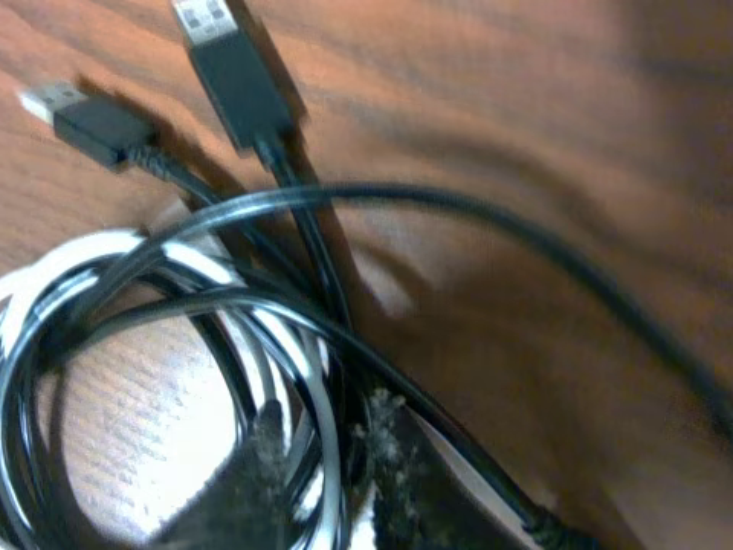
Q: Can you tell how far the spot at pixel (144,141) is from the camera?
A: Maybe 117 millimeters.
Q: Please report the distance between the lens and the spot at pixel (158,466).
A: Somewhere near 121 millimeters.
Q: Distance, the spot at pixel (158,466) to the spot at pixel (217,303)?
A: That's roughly 49 millimeters.
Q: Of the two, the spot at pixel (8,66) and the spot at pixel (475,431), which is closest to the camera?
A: The nearer one is the spot at pixel (475,431).
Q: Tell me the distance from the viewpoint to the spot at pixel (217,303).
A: It's roughly 108 millimeters from the lens.
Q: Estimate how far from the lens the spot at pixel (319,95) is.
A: Depth: 114 millimeters.
